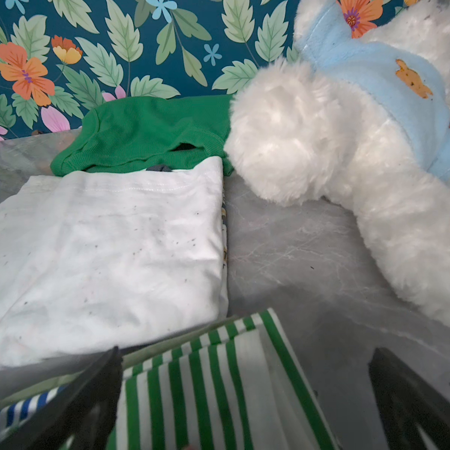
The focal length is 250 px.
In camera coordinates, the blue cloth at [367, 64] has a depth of 18.8 cm.
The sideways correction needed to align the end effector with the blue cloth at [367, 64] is 9.6 cm to the right.
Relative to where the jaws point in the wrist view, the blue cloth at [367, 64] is 10.1 cm up.
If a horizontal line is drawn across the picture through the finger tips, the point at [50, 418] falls below it.
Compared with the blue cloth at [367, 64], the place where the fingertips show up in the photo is lower.
